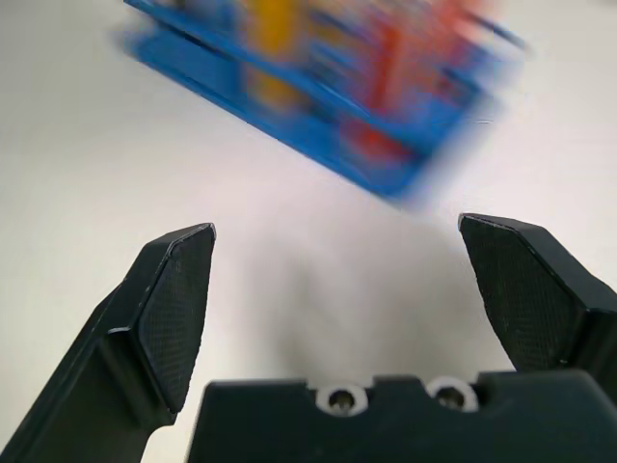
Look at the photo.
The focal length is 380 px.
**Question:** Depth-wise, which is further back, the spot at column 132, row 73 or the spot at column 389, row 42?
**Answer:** the spot at column 132, row 73

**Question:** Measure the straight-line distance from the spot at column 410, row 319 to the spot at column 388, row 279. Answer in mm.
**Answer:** approx. 22 millimeters

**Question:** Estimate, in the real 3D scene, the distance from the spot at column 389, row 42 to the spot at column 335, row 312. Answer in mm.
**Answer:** approx. 117 millimeters

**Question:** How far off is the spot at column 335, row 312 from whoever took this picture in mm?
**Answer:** approx. 168 millimeters

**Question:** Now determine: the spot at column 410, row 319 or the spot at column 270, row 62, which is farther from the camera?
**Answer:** the spot at column 270, row 62

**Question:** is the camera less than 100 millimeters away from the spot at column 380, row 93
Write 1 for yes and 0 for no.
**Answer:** 0

